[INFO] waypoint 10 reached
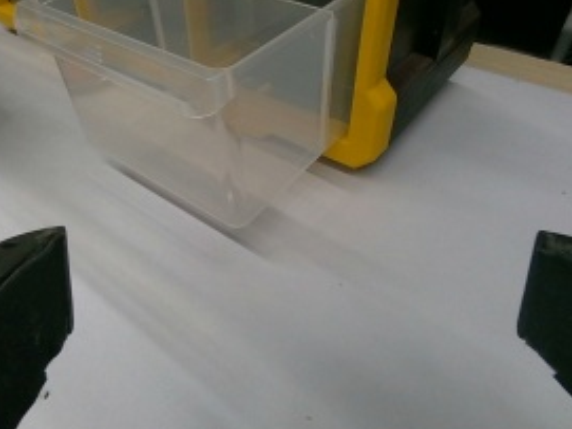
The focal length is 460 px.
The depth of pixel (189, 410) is 17 centimeters.
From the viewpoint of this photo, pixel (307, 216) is 25 centimeters away.
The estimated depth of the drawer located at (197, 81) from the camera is 15 centimeters.
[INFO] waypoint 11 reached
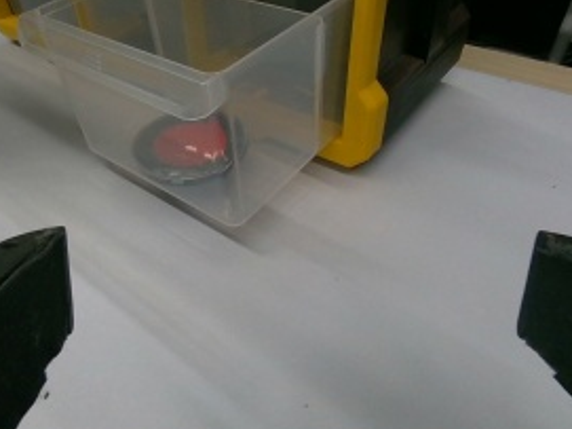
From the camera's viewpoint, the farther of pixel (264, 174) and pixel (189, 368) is pixel (264, 174).
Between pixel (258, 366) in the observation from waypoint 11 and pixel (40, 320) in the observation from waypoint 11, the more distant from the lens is pixel (258, 366) in the observation from waypoint 11.
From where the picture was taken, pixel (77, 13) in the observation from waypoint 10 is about 21 centimeters away.
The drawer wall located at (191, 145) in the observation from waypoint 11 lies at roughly 20 centimeters from the camera.
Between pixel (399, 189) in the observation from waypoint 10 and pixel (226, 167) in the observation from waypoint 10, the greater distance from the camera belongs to pixel (399, 189) in the observation from waypoint 10.
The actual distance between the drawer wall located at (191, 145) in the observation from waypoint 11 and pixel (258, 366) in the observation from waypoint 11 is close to 10 centimeters.
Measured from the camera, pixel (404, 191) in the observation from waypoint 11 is 27 centimeters away.
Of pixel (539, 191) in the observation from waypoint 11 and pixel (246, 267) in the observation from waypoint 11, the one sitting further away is pixel (539, 191) in the observation from waypoint 11.
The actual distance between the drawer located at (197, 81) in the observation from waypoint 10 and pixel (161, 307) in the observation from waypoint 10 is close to 10 centimeters.
